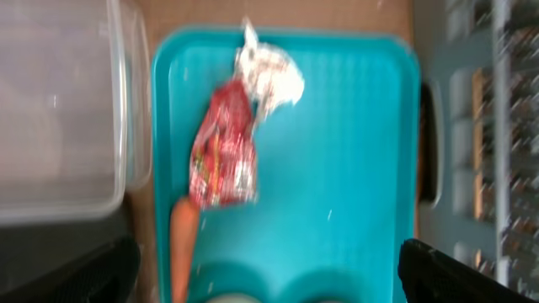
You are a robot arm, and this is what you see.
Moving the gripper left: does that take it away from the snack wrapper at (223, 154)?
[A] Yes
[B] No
[B] No
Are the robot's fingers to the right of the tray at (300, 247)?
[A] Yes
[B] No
[B] No
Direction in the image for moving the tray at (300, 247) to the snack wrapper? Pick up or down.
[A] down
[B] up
[B] up
